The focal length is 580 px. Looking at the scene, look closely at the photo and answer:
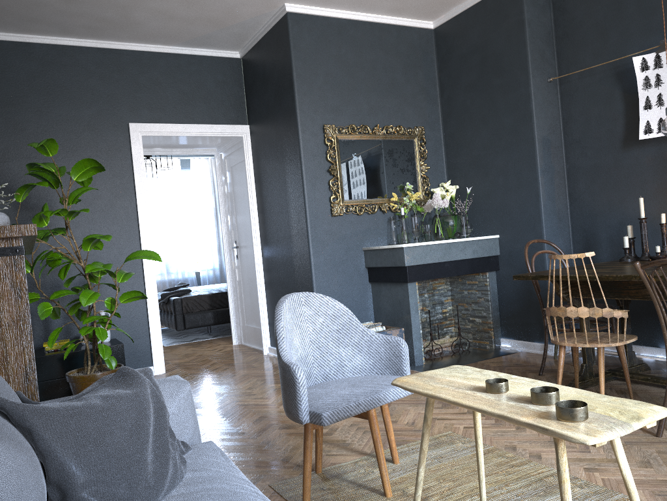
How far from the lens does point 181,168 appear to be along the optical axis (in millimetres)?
10187

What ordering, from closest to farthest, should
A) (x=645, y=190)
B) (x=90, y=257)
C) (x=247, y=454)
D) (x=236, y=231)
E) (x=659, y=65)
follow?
(x=247, y=454) < (x=659, y=65) < (x=645, y=190) < (x=90, y=257) < (x=236, y=231)

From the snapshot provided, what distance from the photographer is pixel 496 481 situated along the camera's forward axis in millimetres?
2318

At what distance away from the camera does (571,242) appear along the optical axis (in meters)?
4.64

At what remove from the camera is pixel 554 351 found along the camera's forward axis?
4369 millimetres

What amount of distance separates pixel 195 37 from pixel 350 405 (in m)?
4.18

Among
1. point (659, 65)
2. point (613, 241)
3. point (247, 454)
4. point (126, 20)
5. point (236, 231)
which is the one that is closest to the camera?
point (247, 454)

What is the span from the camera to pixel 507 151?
4.76m

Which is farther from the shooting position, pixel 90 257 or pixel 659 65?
pixel 90 257

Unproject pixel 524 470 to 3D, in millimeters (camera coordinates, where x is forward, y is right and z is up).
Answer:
(2399, 791, -872)

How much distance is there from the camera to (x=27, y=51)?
15.9 ft

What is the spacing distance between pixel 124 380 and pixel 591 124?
4006mm

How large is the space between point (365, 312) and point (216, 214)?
5.83 meters

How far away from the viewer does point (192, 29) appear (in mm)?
5034

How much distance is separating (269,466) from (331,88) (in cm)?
326

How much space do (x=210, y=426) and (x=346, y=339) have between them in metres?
1.32

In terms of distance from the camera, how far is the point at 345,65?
4.97 meters

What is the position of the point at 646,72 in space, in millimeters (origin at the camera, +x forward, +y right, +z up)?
(3871, 2097, 1256)

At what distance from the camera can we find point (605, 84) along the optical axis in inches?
167

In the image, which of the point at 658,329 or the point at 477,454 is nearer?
the point at 477,454

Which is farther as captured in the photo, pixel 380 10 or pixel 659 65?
pixel 380 10

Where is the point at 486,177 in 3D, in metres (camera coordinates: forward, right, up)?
(4.99, 1.33, 0.71)

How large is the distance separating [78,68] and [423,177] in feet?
10.5
